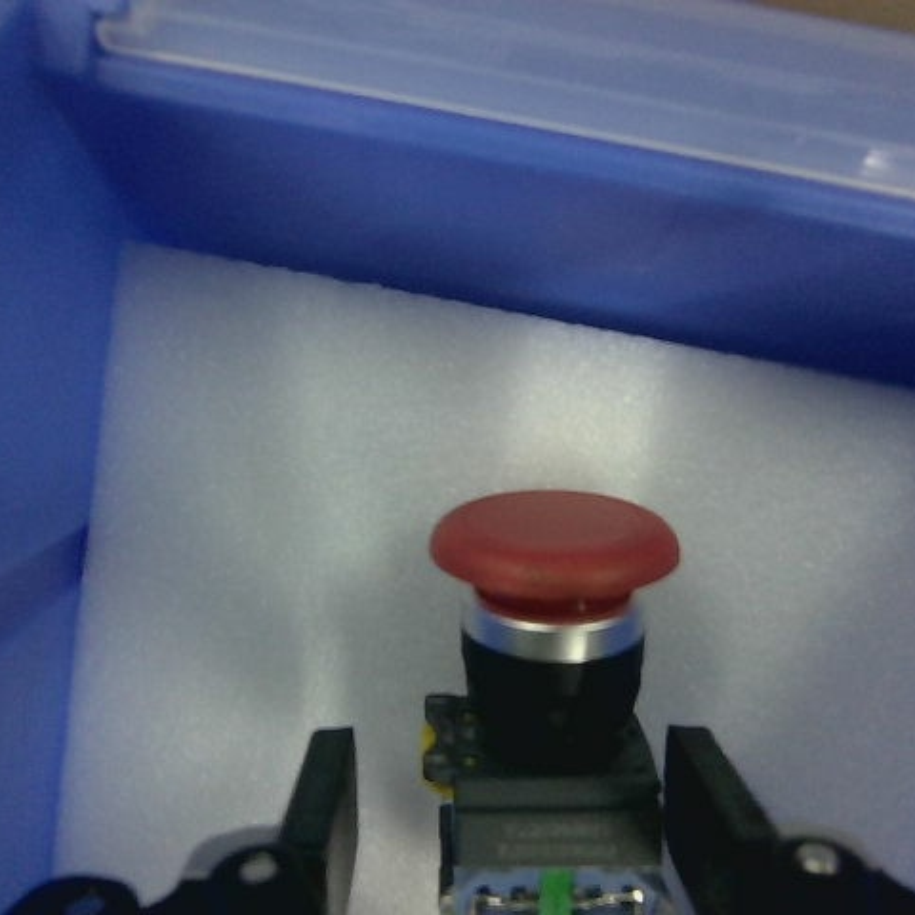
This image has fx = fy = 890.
1. To start with the rightmost of the two items in the image, which should the arm pick up, the red button located at 544,553 or the white foam? Format: JSON
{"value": "the red button"}
2. To line the white foam up vertically with the red button located at 544,553 in the picture, must the white foam slide to the left? Format: JSON
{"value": "no"}
